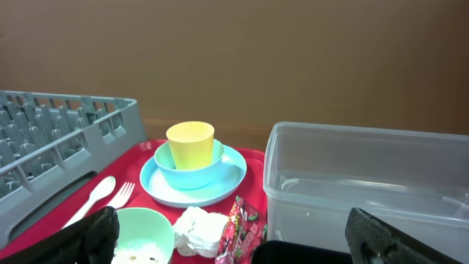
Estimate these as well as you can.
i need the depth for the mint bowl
About 366 millimetres
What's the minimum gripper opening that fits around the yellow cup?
About 68 millimetres
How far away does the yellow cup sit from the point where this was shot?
About 355 millimetres
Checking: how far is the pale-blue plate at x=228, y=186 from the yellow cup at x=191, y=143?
About 97 millimetres
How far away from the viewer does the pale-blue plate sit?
About 391 millimetres
